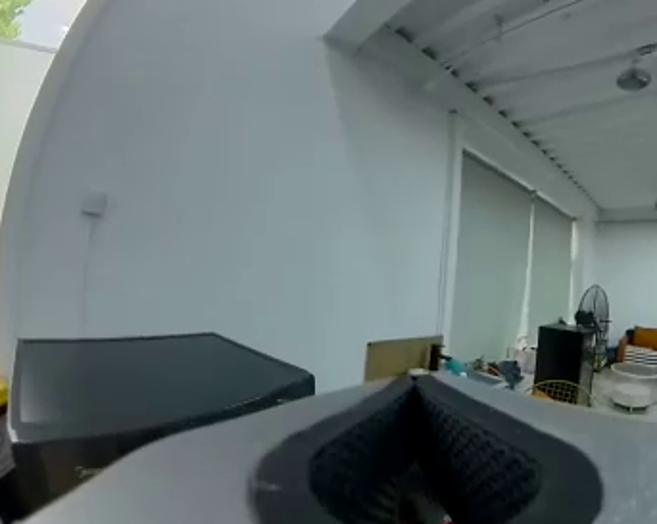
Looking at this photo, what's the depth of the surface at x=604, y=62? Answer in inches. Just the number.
41.5
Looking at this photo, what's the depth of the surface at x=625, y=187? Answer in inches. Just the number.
100.0
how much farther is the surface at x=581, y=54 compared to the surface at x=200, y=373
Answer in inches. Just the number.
17.5
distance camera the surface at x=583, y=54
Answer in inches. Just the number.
43.0
